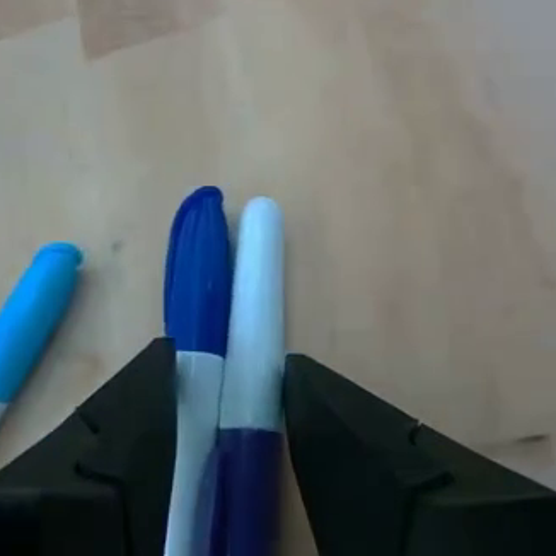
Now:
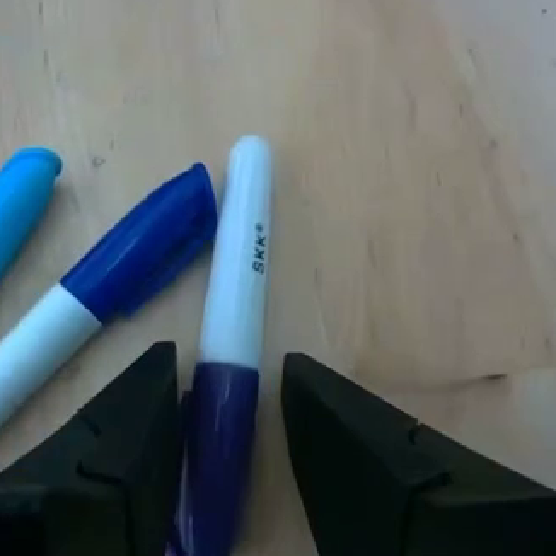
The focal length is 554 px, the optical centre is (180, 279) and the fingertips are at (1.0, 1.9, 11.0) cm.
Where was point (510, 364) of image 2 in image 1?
[552, 424]
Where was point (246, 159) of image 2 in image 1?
[256, 216]
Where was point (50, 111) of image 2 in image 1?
[74, 205]
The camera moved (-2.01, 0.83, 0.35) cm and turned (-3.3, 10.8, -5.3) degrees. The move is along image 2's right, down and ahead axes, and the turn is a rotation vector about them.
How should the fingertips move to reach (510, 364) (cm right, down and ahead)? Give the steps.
Match in image 1: (552, 424)
Lens distortion: small
Corrected for the turn = (552, 424) rotated by (3.3, -10.8, 5.3) degrees = (401, 404)
Disparity in x = 401 - 510 = -109 px
Pixels from centre = 401 - 180 = 221 px
Depth = (focal length * move right - pixels from centre * move ahead) / disparity = (554 * (-2.01) - 221 * 0.35) / (-109) = (-1113.54 - 77.35) / (-109) = -1190.89 / (-109) = 10.9 cm
Right of the camera = (x - centre x) * depth / focal length = (510 - 180) * 10.9 / 554 = 6.5 cm
Down from the camera = (y - centre y) * depth / focal length = (364 - 279) * 10.9 / 554 = 1.7 cm
From the fingertips = (right, down, depth) - fingertips = (6.5, 1.7, 10.9) - (1.0, 1.9, 11.0) = (5.5, -0.2, -0.1) cm
Would the fingertips close on that exact spot? no
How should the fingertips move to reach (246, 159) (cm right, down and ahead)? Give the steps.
Match in image 1: (256, 216)
Lens distortion: small
Corrected for the turn = (256, 216) rotated by (3.3, -10.8, 5.3) degrees = (158, 187)
Disparity in x = 158 - 246 = -88 px
Pixels from centre = 158 - 180 = -22 px
Depth = (focal length * move right - pixels from centre * move ahead) / disparity = (554 * (-2.01) - (-22) * 0.35) / (-88) = (-1113.54 - (-7.7)) / (-88) = -1105.84 / (-88) = 12.6 cm
Right of the camera = (x - centre x) * depth / focal length = (246 - 180) * 12.6 / 554 = 1.5 cm
Down from the camera = (y - centre y) * depth / focal length = (159 - 279) * 12.6 / 554 = -2.7 cm
From the fingertips = (right, down, depth) - fingertips = (1.5, -2.7, 12.6) - (1.0, 1.9, 11.0) = (0.5, -4.6, 1.6) cm
Would the fingertips close on that exact spot? no
